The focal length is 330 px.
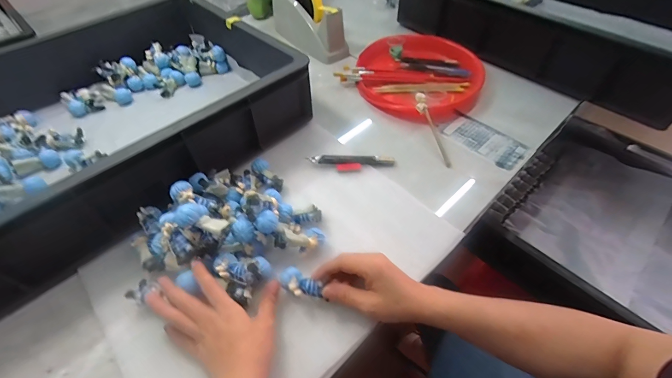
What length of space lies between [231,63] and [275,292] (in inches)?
20.45

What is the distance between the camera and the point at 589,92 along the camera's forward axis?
735 mm

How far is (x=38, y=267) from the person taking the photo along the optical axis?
39.3cm

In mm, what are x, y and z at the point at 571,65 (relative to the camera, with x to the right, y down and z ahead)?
(484, -254, 673)

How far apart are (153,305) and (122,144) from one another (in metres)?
0.349

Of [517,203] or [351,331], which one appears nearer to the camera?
[351,331]

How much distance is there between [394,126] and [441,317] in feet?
1.130

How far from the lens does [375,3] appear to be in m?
0.926

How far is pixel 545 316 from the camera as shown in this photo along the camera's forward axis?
33.6 centimetres

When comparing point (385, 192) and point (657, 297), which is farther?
point (657, 297)

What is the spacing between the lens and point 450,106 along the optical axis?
60.7 cm

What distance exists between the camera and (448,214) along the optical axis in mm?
486

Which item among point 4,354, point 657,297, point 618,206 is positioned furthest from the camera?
point 618,206

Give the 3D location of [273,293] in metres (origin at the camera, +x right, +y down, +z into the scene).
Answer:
(-0.073, 0.121, 0.378)

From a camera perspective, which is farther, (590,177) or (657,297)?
(590,177)

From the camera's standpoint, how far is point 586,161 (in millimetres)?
793

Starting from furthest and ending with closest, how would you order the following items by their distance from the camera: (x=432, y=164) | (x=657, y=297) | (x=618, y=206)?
(x=618, y=206)
(x=657, y=297)
(x=432, y=164)

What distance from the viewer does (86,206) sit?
39.0 centimetres

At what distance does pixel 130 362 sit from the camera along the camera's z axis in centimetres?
34.6

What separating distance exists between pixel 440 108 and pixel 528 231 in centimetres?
33.6

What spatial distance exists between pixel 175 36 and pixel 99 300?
1.983 ft

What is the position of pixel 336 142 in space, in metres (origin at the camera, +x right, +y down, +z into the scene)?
(0.000, -0.080, 0.562)

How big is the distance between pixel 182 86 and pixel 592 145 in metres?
0.951
